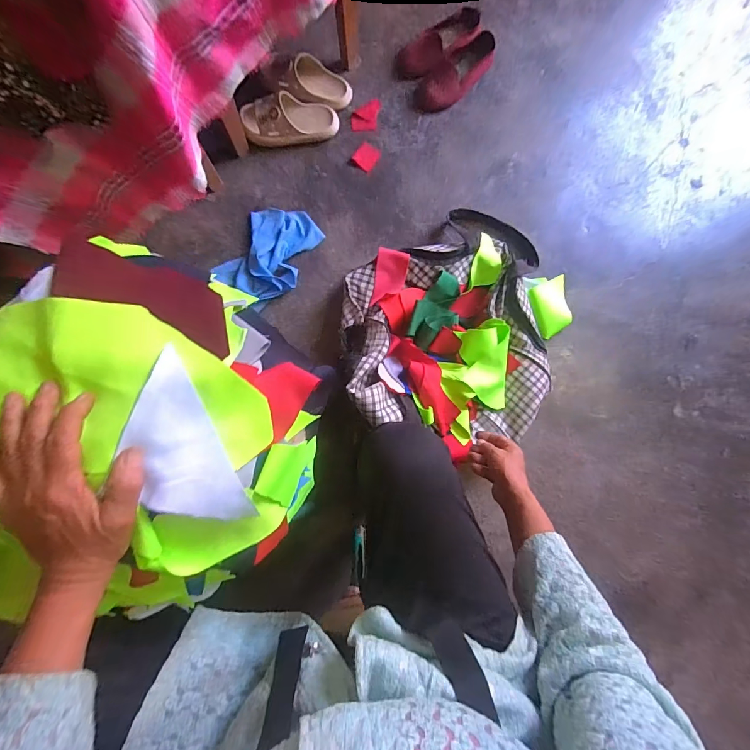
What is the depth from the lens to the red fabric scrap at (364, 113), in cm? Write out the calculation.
Edges: (372, 100), (371, 130)
Physical span parallel to the image plane ≈ 7.1 cm
Span in pixels = √((372 - 371)² + (130 - 100)²) = 30 px
Focal length ≈ 380 px
Distance = focal length · physical span / span in pixels = 380 · 7.1 / 30 = 89.9 cm
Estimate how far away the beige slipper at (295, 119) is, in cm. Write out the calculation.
Edges: (241, 124), (336, 111)
Physical span parallel to the image plane ≈ 21.1 cm
Span in pixels = √((336 - 241)² + (124 - 111)²) = 96 px
Distance = focal length · physical span / span in pixels = 380 · 21.1 / 96 = 83.5 cm
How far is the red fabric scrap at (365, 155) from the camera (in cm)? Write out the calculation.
Edges: (372, 145), (358, 168)
Physical span parallel to the image plane ≈ 6.2 cm
Span in pixels = √((372 - 358)² + (168 - 145)²) = 27 px
Distance = focal length · physical span / span in pixels = 380 · 6.2 / 27 = 87.3 cm
